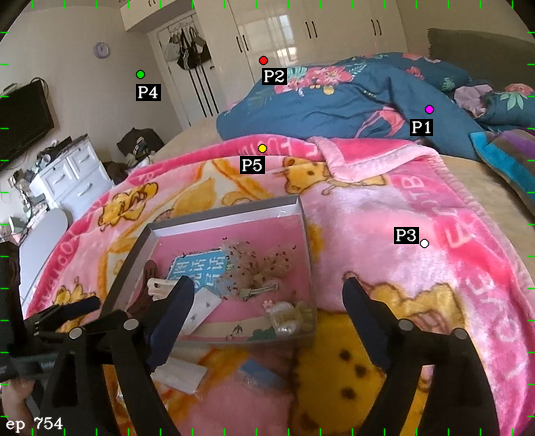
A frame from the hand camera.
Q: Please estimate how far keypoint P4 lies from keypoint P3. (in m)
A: 3.297m or so.
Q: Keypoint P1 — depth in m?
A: Around 0.368m.
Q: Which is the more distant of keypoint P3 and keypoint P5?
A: The farther one is keypoint P5.
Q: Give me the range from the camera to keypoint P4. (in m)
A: Approximately 2.067m.
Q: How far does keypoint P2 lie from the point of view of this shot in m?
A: Somewhere near 2.016m.
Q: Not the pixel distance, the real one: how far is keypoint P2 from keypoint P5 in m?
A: Around 2.227m.
